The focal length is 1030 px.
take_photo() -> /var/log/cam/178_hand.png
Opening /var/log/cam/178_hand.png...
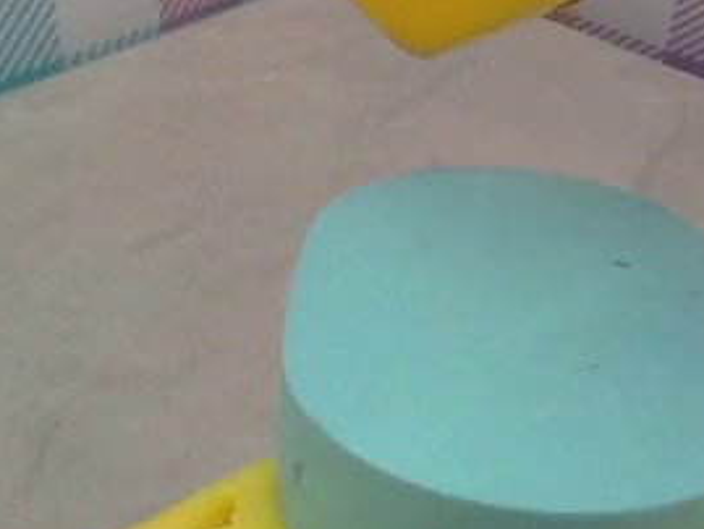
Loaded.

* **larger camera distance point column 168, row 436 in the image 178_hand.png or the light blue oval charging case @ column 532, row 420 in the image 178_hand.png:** Point column 168, row 436 in the image 178_hand.png.
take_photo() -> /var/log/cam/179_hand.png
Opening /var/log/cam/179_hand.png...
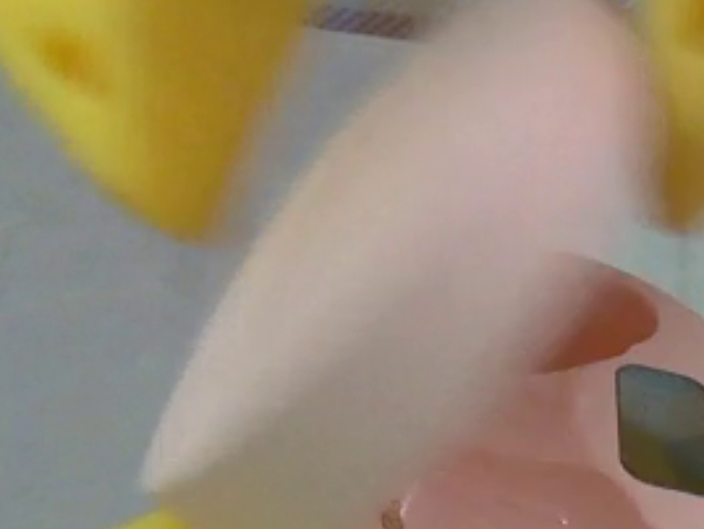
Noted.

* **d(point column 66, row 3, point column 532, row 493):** 5.5 cm.
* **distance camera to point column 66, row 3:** 8.9 cm.
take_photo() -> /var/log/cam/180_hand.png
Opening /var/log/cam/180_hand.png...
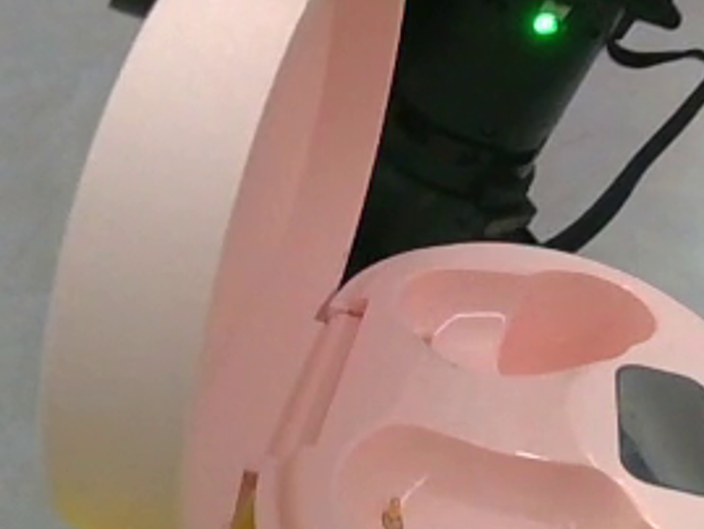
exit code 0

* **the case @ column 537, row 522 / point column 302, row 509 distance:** 1.7 cm.
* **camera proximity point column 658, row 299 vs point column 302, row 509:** Point column 302, row 509.
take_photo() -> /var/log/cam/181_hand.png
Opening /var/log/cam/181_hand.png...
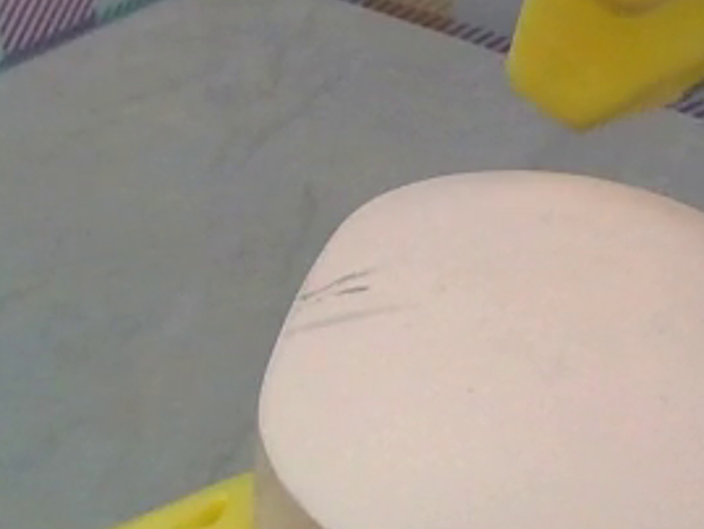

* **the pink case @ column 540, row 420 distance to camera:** 6.4 cm.
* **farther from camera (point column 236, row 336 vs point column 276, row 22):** Point column 276, row 22.
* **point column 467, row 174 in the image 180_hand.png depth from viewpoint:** 27.8 cm.
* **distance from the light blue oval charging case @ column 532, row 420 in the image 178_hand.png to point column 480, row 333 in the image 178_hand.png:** 0.9 cm.
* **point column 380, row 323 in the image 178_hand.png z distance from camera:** 7.7 cm.
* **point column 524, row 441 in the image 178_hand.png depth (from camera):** 6.6 cm.
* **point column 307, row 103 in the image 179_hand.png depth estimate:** 66.2 cm.
